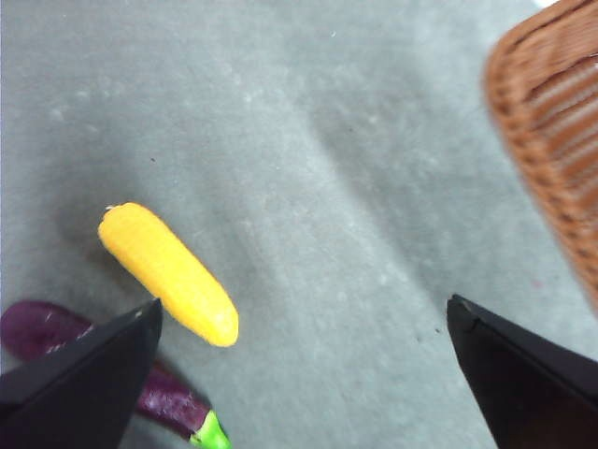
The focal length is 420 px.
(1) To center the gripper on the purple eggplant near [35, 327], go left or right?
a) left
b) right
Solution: a
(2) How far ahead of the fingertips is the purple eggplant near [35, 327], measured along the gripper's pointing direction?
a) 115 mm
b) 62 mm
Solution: a
